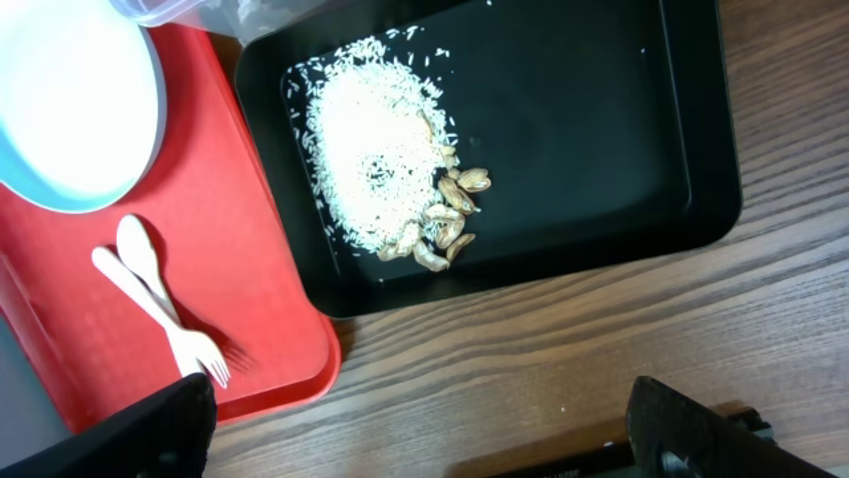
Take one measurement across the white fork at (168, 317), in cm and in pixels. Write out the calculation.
Real size: about 15.3 cm
Edges: (95, 248), (228, 374)
Size in pixels = sqrt((228 - 95)^2 + (374 - 248)^2) = 183 px
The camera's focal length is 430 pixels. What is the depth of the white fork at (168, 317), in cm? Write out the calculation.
Depth = focal length * real size / size in pixels = 430 * 15.3 / 183 = 36.0 cm
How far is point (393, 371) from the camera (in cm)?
34.2
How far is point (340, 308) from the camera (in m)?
0.30
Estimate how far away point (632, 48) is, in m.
0.26
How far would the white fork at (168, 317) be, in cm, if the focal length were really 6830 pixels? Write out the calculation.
Depth = focal length * real size / size in pixels = 6830 * 15.3 / 183 = 571.0 cm
